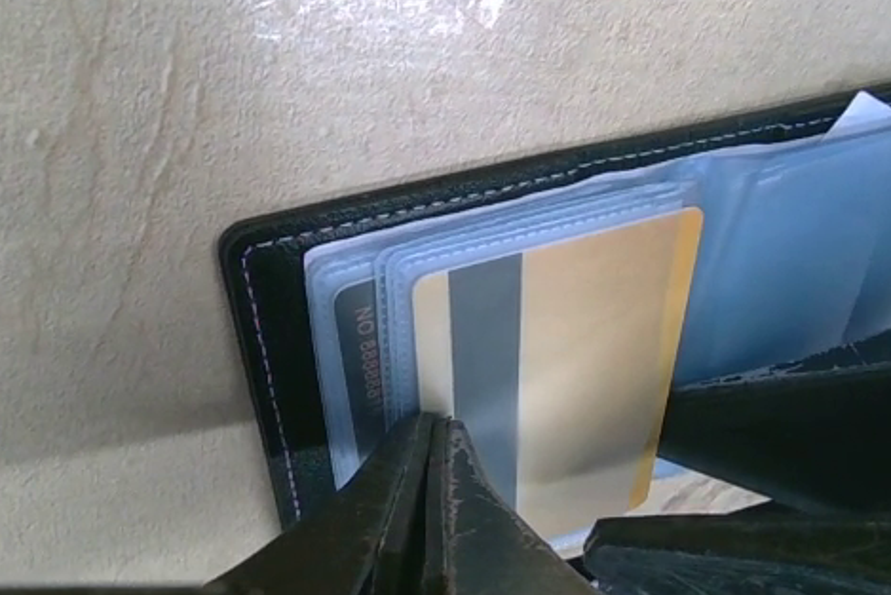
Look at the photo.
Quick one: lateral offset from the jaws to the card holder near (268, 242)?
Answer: Best guess: 0.9 inches left.
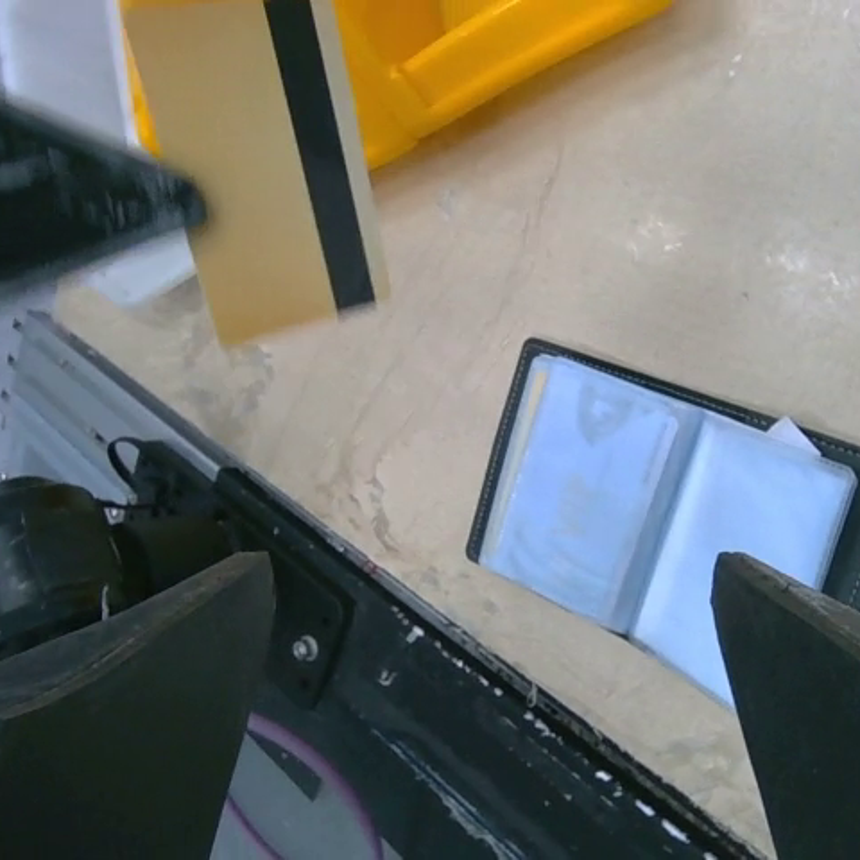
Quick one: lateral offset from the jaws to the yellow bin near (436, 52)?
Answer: Best guess: 0.9 inches left.
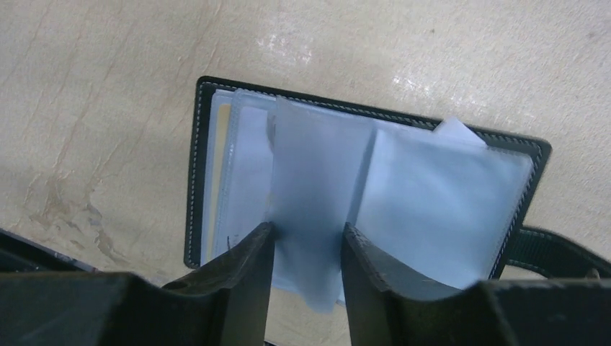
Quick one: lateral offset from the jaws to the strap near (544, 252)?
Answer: Best guess: 4.3 inches right.
